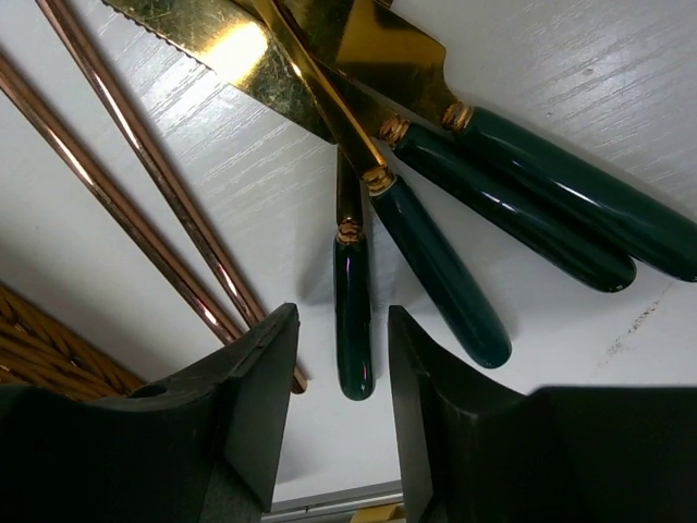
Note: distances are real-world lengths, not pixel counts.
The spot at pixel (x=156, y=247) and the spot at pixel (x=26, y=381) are 3 in apart.
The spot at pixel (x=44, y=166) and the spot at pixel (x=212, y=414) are 4 in apart.
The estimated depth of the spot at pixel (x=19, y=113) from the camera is 5 in.
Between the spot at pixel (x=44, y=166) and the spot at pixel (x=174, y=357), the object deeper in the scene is the spot at pixel (x=174, y=357).
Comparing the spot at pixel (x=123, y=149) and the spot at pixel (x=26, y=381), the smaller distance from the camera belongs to the spot at pixel (x=123, y=149).
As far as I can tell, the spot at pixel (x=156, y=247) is 6 in from the camera.
